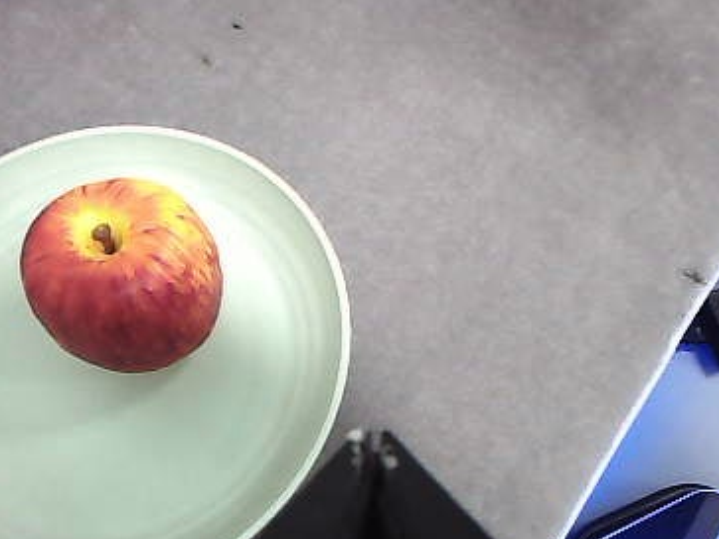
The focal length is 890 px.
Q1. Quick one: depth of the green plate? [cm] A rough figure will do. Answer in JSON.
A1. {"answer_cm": 36}

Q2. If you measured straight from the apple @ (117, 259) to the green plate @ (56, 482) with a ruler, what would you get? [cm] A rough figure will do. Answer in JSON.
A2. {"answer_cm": 11}

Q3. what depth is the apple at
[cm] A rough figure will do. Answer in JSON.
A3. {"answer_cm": 31}

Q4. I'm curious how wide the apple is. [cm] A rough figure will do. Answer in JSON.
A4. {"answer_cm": 7}

